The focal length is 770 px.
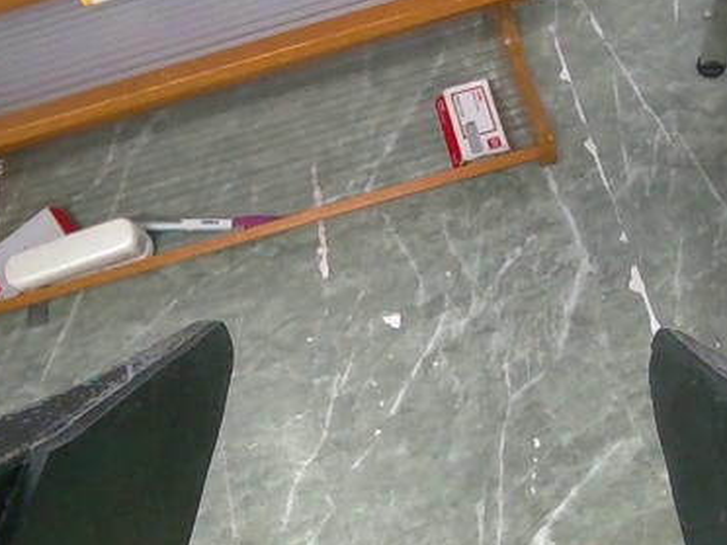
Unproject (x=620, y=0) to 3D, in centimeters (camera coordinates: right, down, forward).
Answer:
(22.4, -23.7, 64.0)

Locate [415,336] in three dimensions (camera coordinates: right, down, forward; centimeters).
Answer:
(3.9, 4.6, 55.7)

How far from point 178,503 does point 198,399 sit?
17 millimetres

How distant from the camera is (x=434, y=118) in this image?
2.068ft

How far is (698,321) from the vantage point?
51.3 cm

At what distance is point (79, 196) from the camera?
67.7 cm

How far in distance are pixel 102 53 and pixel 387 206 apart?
9.56 inches

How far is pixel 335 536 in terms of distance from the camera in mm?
513

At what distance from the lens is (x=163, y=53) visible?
0.58 m

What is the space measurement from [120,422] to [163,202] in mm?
575

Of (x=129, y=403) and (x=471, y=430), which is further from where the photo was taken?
(x=471, y=430)

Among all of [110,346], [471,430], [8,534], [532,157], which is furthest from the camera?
[110,346]

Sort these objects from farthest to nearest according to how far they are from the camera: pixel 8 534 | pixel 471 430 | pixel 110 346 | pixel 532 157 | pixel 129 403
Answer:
1. pixel 110 346
2. pixel 532 157
3. pixel 471 430
4. pixel 129 403
5. pixel 8 534

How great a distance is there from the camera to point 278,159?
64.8cm

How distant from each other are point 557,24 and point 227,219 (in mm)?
326

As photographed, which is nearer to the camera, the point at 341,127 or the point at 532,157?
the point at 532,157

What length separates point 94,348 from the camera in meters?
0.61

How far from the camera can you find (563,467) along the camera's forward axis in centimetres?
49.5

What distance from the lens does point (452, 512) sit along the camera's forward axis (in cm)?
50.1

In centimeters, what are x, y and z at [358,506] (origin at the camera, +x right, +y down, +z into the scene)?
(-0.2, 15.6, 51.7)

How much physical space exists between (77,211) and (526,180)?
377 mm

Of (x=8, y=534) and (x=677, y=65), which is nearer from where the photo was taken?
(x=8, y=534)

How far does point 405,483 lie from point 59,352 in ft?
0.96
